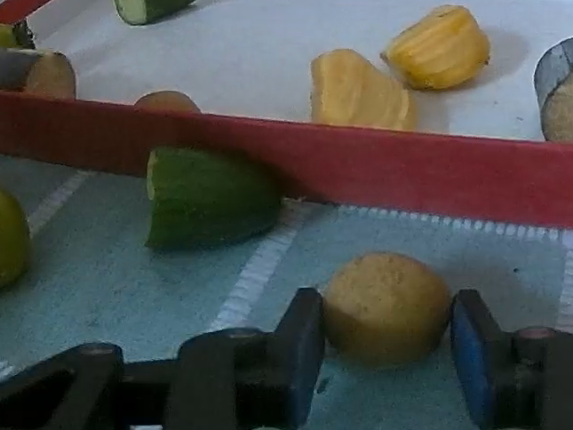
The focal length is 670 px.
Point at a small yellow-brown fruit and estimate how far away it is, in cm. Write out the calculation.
Pixel: (387, 304)
Opposite edges: (386, 252), (386, 367)
Apparent size = 367 - 252 = 115 px
Real size: about 2.5 cm
Distance = focal length * real size / apparent size = 670 * 2.5 / 115 = 14.6 cm
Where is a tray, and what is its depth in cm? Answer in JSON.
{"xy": [408, 166], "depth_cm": 19.8}
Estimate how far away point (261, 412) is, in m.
0.09
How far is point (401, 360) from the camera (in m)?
0.14
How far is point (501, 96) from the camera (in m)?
0.27
